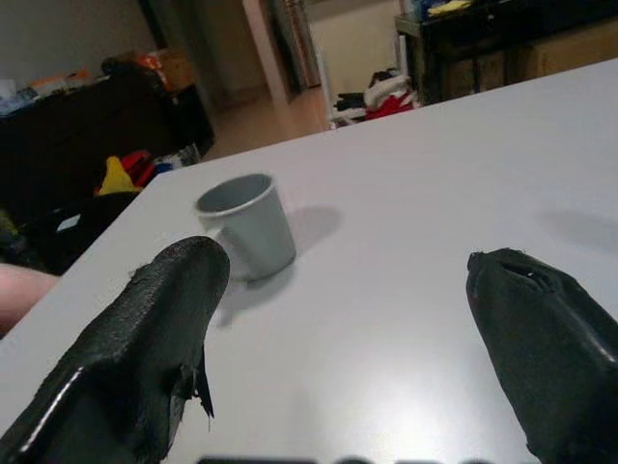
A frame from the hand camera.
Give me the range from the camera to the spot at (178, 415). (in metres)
Close to 0.07 m.

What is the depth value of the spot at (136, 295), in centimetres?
It's 7 cm away.

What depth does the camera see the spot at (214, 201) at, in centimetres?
39 cm or so.

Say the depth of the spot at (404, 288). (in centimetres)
31 cm from the camera.

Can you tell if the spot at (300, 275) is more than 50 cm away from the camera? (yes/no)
no

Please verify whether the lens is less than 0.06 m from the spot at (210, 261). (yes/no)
no

